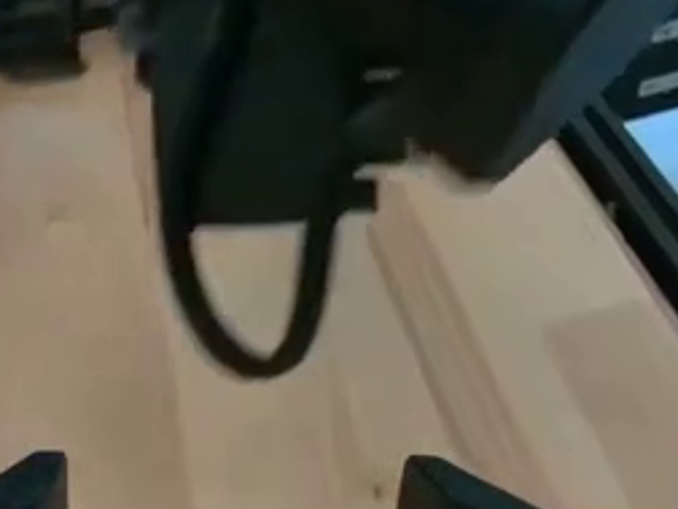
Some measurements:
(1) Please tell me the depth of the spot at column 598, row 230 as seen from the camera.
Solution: Roughly 388 mm from the viewpoint.
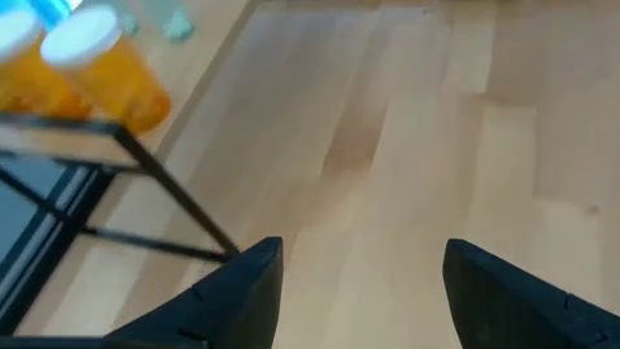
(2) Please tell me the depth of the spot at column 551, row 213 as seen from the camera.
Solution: Roughly 326 mm from the viewpoint.
